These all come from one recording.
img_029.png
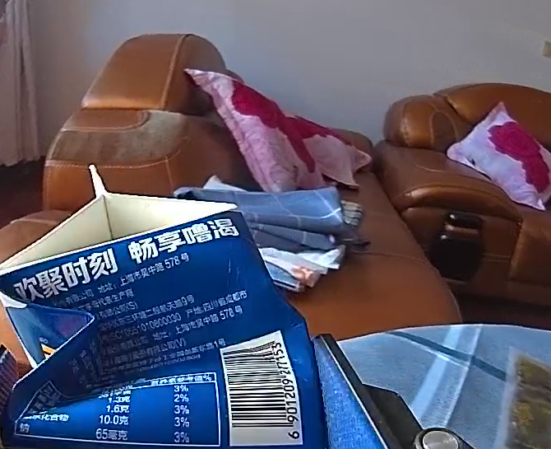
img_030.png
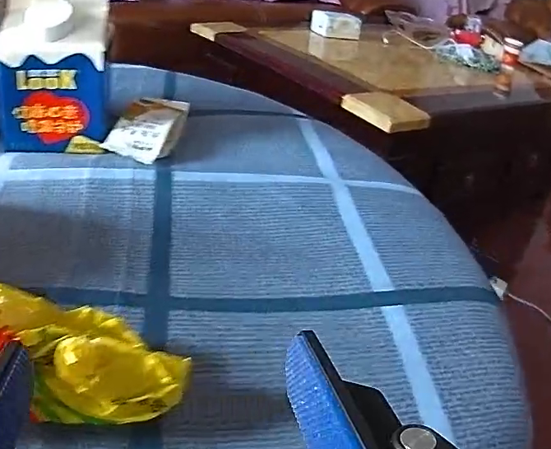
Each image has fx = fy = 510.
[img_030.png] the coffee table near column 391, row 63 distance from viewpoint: 135 cm
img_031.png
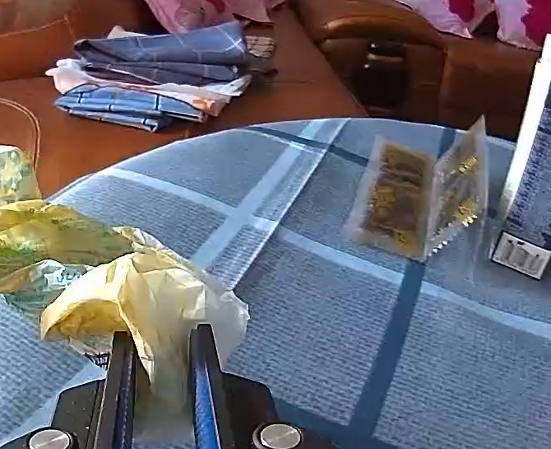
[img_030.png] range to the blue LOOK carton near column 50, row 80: 29 cm
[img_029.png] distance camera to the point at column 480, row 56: 245 cm
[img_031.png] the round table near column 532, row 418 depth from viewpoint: 20 cm
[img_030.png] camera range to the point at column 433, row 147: 110 cm
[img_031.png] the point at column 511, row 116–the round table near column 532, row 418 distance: 188 cm
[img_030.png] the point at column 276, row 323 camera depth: 21 cm
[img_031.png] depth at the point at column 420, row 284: 26 cm
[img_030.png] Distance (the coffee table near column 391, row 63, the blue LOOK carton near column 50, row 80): 121 cm
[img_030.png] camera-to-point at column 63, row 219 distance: 25 cm
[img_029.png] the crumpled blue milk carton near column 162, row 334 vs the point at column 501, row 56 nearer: the crumpled blue milk carton near column 162, row 334
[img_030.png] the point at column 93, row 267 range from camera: 23 cm
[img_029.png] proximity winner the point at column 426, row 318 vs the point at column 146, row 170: the point at column 426, row 318
